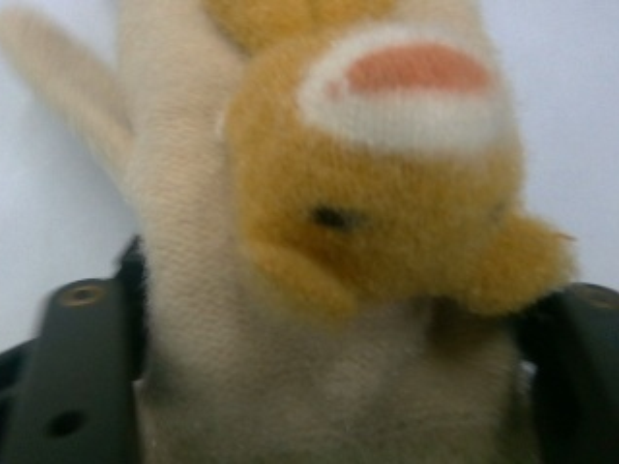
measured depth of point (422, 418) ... 8.1 centimetres.
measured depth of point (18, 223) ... 10.6 centimetres.
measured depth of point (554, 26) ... 13.0 centimetres.
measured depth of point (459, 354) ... 8.4 centimetres.
